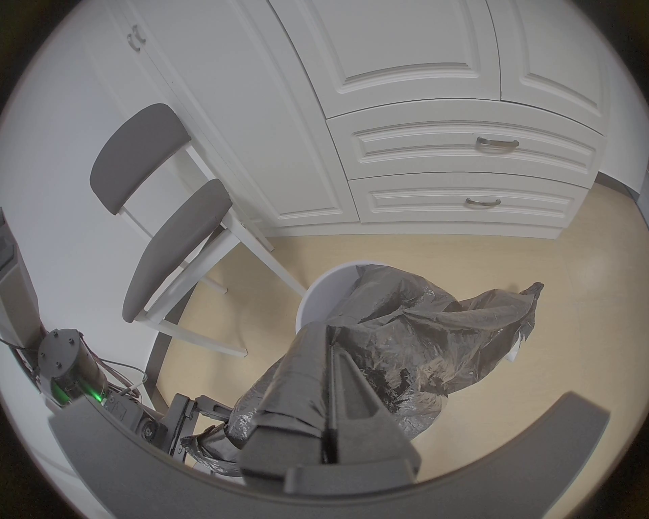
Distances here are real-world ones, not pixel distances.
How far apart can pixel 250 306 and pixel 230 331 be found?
0.148 metres

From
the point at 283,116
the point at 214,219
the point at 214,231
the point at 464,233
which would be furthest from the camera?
the point at 464,233

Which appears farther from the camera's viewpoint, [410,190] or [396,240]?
[396,240]

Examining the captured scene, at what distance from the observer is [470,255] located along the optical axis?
47.5cm

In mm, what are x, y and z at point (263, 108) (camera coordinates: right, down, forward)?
(-155, -390, 346)

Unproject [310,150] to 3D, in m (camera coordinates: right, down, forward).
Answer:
(-0.037, -0.303, 0.434)

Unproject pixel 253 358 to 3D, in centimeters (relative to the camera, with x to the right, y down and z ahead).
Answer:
(-25.9, 35.9, 56.3)

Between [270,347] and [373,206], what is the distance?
598mm

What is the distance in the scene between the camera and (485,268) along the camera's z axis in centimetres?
43.3

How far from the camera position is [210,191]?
1.330 feet

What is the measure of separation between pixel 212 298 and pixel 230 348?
0.421 m

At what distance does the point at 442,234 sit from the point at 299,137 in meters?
0.567

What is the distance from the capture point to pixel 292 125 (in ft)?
1.247

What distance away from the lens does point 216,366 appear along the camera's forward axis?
595mm

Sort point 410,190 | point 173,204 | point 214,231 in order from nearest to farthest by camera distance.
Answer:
1. point 214,231
2. point 410,190
3. point 173,204

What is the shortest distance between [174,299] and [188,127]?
562mm

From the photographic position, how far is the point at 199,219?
0.916 ft

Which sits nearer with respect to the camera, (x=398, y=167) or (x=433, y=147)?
(x=433, y=147)

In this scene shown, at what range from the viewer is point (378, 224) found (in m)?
0.618

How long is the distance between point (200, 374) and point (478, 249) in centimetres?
121.7

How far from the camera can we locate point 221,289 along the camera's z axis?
2.564ft

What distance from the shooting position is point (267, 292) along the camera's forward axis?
70.8cm

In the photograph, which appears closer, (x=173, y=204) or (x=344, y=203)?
(x=344, y=203)
